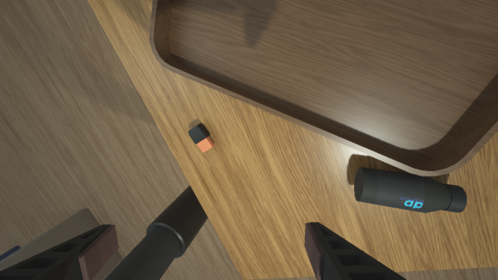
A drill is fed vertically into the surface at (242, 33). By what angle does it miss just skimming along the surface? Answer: approx. 90°
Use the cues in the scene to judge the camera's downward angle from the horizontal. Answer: approx. 64°
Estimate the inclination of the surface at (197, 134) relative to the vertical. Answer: approx. 89°
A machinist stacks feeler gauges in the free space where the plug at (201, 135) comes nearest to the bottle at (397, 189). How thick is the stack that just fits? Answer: approx. 7.9in
